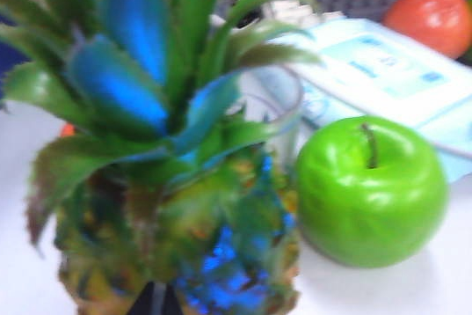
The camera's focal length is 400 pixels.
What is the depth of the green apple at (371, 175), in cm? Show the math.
Real size ≈ 8.2 cm
Edge pixels: (369, 115), (375, 266)
Size in pixels = sqrt((375 - 369)^2 + (266 - 115)^2) = 151 px
Distance = focal length * real size / size in pixels = 400 * 8.2 / 151 = 21.7 cm
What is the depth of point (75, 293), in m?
0.143
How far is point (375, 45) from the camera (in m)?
0.349
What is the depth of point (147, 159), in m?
0.118
